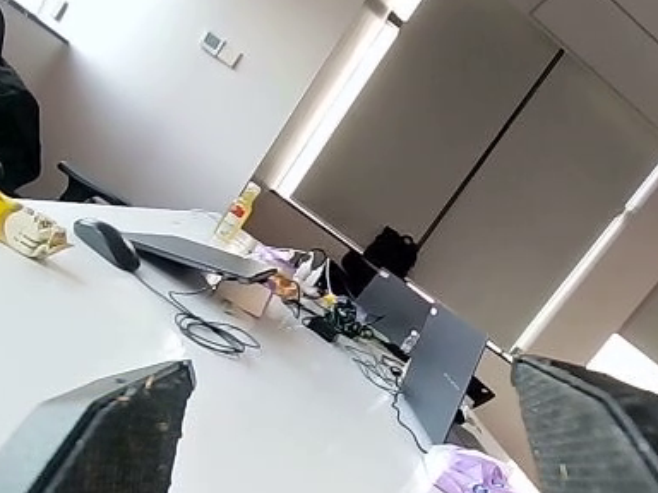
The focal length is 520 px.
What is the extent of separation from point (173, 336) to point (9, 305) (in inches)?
8.00

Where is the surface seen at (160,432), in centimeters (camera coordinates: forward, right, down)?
(8.3, -2.8, 3.1)

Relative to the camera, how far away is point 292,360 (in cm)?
86.7

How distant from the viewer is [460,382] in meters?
0.918

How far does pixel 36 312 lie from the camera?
0.466 metres

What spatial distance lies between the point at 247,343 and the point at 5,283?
36.3 centimetres

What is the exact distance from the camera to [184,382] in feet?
0.310

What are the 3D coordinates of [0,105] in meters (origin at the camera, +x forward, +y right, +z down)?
(1.418, -0.828, -0.346)

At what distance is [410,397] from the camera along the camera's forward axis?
3.563ft

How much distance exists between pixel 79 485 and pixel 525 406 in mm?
76

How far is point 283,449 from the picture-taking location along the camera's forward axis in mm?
519

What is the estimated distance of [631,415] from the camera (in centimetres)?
6.4

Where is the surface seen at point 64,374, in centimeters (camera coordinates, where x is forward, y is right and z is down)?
(39.8, -20.6, 10.0)

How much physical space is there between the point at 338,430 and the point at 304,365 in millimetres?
212

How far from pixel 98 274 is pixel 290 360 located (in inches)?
13.35

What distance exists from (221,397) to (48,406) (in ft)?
1.634

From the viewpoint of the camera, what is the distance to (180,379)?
0.307 feet

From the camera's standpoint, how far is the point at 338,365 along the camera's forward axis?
1.052 m
